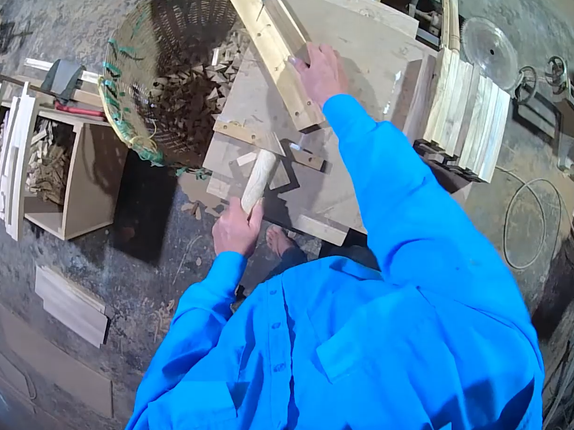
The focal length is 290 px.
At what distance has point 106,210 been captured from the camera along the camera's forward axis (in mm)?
1276

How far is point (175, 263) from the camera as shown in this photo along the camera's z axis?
5.070 feet

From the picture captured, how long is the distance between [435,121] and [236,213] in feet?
1.500

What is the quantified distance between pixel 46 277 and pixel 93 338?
0.594 meters

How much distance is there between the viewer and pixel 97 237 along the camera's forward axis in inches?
59.79

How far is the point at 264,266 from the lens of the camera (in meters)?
1.494

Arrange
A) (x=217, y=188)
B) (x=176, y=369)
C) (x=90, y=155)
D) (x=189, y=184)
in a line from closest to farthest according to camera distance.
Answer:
(x=176, y=369) → (x=217, y=188) → (x=90, y=155) → (x=189, y=184)

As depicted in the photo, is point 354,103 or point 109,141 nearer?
point 354,103

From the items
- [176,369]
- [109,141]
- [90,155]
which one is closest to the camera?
[176,369]

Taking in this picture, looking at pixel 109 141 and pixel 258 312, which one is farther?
pixel 109 141

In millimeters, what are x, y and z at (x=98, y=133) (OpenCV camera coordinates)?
(-824, -362, 1041)

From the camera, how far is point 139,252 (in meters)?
1.521

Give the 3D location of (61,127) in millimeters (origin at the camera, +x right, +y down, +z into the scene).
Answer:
(-1281, -506, 1233)

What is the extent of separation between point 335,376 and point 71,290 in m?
2.106

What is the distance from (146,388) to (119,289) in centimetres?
157.4

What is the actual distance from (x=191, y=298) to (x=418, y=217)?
1.242 feet

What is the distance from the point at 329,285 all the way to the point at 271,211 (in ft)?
0.995

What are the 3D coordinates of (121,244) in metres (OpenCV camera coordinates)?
(-0.978, 0.186, 1.520)

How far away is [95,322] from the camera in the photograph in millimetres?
1618

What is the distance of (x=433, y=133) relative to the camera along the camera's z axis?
51.9 cm

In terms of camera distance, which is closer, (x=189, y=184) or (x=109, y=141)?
(x=109, y=141)

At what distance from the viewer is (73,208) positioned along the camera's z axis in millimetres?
999

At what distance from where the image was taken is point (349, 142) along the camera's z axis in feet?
1.513
